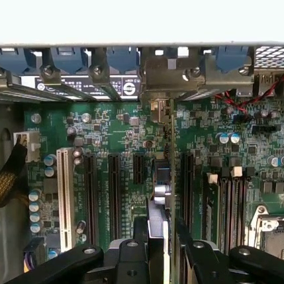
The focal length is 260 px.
Question: At what distance from the camera does the gpu at (160,182) appear? Use a full sentence.
Answer: The camera sees the gpu at (160,182) at a depth of 14.6 cm.

Question: which of the point at (225,26) and the point at (200,147) does the camera see from farther away
Use a full sentence.
Answer: Of the point at (225,26) and the point at (200,147), the one sitting further away is the point at (200,147).

Question: What is the Euclidean distance between the gpu at (160,182) and the point at (225,26)? Use a full sentence.
Answer: The vector from the gpu at (160,182) to the point at (225,26) has a length of 9.6 cm.

Question: How much farther into the scene does the point at (130,144) lie than the point at (68,13)? Use a full sentence.
Answer: Depth-wise, the point at (130,144) exceeds the point at (68,13) by 15.6 cm.

Question: whats closer to the camera the point at (155,263) or the point at (212,214)
Use a full sentence.
Answer: Of the point at (155,263) and the point at (212,214), the one in front from the camera's view is the point at (155,263).

